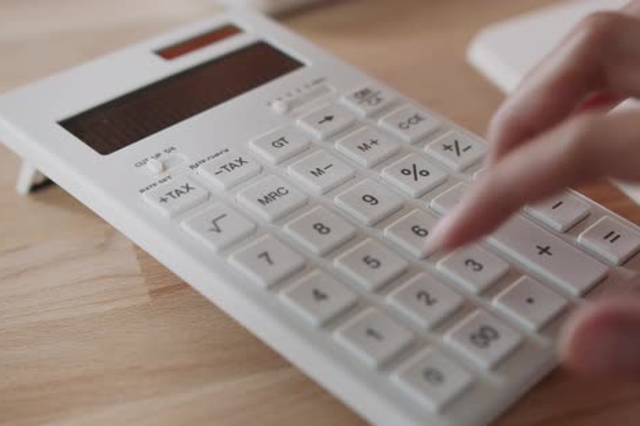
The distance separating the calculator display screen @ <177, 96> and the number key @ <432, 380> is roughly 14.9 centimeters.
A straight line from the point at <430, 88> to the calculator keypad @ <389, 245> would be 13.1 centimeters long.
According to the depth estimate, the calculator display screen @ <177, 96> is 43.6 centimeters from the camera.
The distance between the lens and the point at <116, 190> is 38.8 centimeters.
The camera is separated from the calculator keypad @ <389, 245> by 37.7 centimeters.
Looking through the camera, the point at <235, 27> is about 47.2 centimeters away.
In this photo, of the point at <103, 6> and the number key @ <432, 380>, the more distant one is the point at <103, 6>.
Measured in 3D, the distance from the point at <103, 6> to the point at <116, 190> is 18.4 centimeters.
